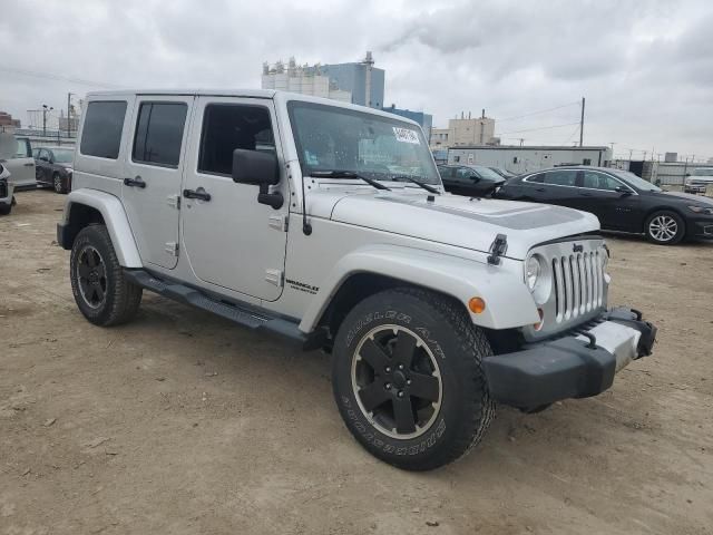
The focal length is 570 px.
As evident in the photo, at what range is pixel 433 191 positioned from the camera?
13.5ft

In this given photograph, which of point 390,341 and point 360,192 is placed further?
point 360,192

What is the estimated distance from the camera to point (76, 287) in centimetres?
512

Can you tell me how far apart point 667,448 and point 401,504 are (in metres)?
1.71

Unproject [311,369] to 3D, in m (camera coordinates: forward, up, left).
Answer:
(4.27, -0.76, 0.34)

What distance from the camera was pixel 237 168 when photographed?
323 centimetres

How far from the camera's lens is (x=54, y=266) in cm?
745

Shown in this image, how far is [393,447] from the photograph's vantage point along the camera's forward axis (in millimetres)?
2898

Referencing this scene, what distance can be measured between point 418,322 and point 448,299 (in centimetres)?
19

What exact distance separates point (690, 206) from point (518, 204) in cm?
889

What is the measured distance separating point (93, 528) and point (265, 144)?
228 centimetres

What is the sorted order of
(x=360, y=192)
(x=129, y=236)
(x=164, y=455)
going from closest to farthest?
(x=164, y=455) < (x=360, y=192) < (x=129, y=236)

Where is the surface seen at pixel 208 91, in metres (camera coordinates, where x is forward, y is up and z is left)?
(3.99, 1.22, 1.03)

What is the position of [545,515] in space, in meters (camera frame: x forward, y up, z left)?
(2.65, -1.14, -0.87)

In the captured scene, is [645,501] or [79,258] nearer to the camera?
[645,501]

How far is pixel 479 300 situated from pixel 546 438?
53.7 inches

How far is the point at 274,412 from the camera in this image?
3541 millimetres

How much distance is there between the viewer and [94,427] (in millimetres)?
3262

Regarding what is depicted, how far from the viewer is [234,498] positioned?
2660mm

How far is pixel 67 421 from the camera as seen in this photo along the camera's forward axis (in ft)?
10.9

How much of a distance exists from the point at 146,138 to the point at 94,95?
42.7 inches

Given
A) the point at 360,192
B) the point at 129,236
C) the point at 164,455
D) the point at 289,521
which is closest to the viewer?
the point at 289,521

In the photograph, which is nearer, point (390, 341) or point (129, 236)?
point (390, 341)
